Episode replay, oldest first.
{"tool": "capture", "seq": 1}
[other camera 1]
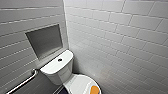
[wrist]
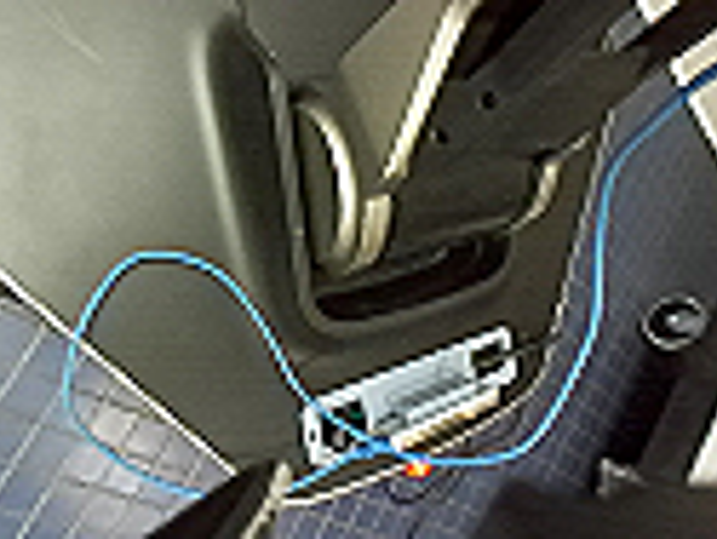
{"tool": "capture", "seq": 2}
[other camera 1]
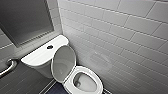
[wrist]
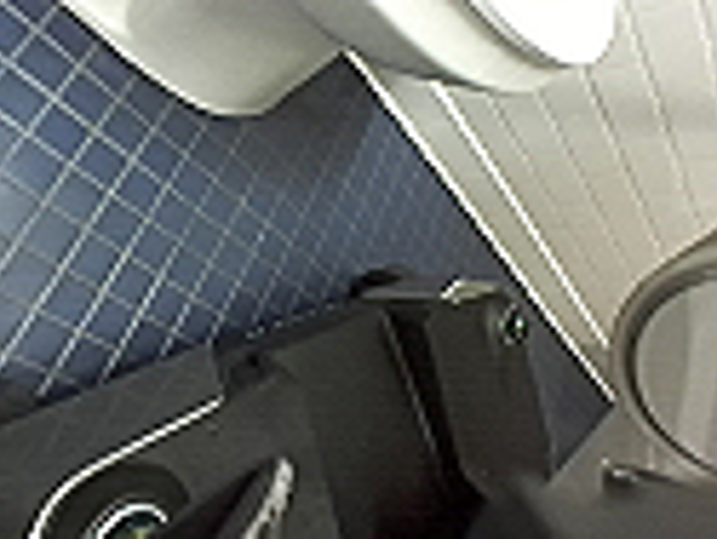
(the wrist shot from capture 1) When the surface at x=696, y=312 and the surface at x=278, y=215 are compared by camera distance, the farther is the surface at x=696, y=312.
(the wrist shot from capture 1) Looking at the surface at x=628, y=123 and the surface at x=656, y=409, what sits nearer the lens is the surface at x=628, y=123.
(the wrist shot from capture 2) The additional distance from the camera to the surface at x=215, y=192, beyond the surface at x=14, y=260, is 6.5in.
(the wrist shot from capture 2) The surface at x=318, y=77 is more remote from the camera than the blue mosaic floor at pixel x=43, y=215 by 11.7in.
